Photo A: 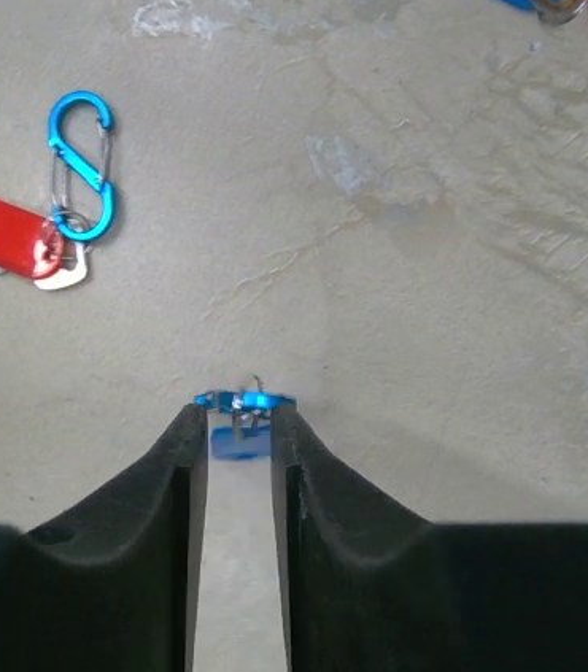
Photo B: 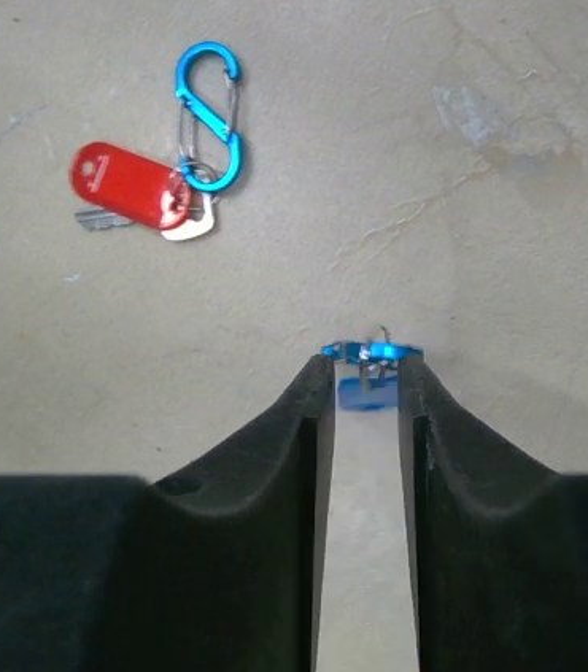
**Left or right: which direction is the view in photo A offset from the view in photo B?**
Right.

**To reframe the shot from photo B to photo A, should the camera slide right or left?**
Right.

